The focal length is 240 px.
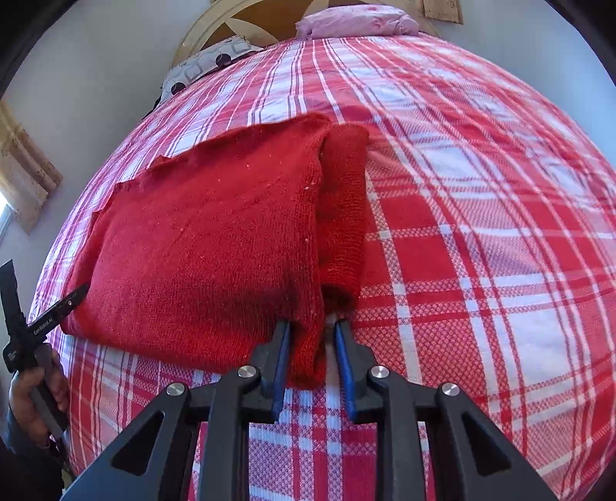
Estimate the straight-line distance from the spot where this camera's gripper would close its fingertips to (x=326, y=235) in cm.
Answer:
5.3

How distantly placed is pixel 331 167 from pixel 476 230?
109 millimetres

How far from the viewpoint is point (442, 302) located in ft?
0.354

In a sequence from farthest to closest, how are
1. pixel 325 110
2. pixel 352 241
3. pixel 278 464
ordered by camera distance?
1. pixel 325 110
2. pixel 352 241
3. pixel 278 464

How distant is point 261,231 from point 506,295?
146mm

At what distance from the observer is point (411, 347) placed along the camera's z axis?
0.331ft

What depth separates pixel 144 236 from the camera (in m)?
0.189

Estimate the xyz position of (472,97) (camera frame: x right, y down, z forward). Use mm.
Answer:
(248, -255, 224)

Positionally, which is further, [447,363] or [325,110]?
[325,110]

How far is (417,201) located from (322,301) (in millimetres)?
99

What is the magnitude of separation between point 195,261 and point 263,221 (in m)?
0.053

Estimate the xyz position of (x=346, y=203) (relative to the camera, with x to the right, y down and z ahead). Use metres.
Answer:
(0.023, -0.038, 0.144)

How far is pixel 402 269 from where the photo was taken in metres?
0.124

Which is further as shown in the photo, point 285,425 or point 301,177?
point 301,177

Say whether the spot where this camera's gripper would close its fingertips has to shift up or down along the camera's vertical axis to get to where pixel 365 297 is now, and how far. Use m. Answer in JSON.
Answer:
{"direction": "up", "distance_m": 0.019}

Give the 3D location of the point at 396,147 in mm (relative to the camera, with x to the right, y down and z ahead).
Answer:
(79, -108, 186)

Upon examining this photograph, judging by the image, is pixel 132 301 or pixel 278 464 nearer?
pixel 278 464

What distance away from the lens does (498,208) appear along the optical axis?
0.422 feet

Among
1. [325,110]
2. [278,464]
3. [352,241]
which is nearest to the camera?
[278,464]

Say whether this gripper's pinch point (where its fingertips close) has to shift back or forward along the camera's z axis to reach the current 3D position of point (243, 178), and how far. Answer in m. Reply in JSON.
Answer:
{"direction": "forward", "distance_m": 0.061}

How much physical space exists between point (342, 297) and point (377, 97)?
0.281 m

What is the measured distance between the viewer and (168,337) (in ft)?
0.417

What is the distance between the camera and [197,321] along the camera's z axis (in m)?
0.128

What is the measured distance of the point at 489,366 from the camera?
83 mm

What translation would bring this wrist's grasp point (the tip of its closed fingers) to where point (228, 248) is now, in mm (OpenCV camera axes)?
(-51, -47, 8)

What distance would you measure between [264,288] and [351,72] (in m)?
0.446

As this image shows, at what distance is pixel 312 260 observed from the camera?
113mm
